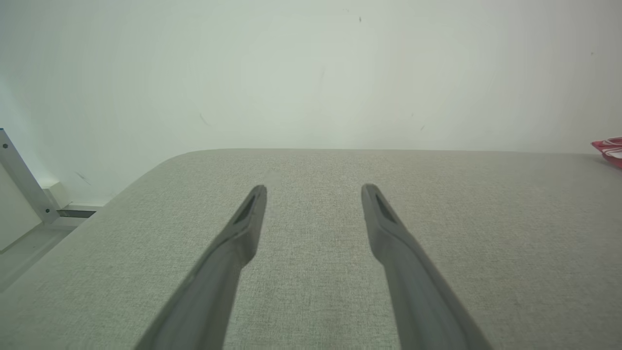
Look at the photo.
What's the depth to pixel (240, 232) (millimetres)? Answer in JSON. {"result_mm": 85}
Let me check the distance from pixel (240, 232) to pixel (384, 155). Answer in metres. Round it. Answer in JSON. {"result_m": 0.40}
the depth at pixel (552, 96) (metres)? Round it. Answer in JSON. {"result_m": 0.58}
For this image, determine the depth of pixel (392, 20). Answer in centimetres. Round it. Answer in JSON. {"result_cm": 52}
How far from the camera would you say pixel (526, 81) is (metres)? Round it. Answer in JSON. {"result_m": 0.56}
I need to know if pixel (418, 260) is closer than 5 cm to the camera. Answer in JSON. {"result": false}
